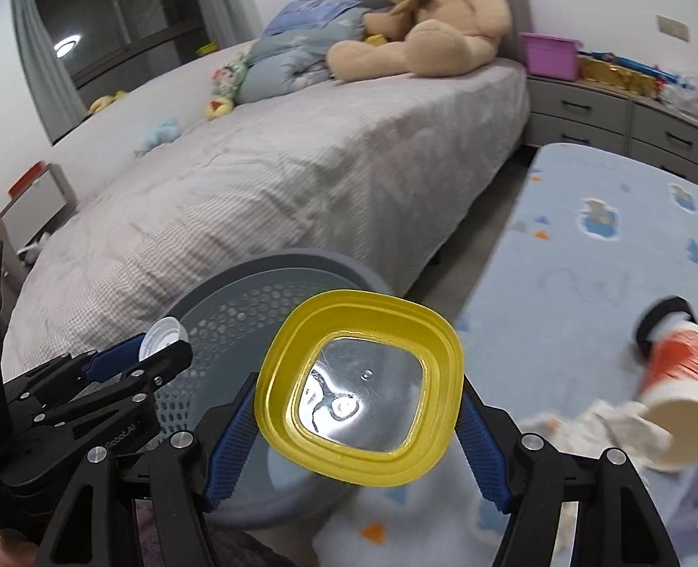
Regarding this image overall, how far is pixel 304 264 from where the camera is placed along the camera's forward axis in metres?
0.318

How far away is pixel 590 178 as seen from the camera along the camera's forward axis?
33.2 centimetres

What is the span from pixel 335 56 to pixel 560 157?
884mm

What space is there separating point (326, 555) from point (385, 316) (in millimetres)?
150

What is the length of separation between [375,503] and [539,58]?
4.688 ft

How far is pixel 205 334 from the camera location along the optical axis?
0.334 metres

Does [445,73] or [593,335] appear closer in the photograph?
[593,335]

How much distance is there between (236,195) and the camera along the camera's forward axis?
0.401 m

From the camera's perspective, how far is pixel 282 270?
330mm

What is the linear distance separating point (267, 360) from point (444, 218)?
72.3cm

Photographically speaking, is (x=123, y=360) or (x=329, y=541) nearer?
(x=329, y=541)

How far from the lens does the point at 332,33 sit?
108.4cm

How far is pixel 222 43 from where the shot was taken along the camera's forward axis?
164.6cm

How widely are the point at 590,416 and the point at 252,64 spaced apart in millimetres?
1764

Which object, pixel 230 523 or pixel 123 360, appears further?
pixel 123 360

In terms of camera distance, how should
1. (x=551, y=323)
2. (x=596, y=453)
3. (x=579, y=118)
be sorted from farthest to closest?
(x=579, y=118) > (x=551, y=323) > (x=596, y=453)

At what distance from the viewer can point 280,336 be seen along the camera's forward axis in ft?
0.402

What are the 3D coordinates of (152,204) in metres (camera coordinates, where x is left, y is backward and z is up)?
(0.357, -0.481, 0.147)

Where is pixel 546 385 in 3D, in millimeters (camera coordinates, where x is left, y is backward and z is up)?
(-134, -175, -68)

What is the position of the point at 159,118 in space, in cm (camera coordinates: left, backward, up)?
(104.0, -132.5, 91.5)

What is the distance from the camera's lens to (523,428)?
161mm

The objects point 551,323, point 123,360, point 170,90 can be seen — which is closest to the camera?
point 123,360

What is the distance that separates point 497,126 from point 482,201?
310mm
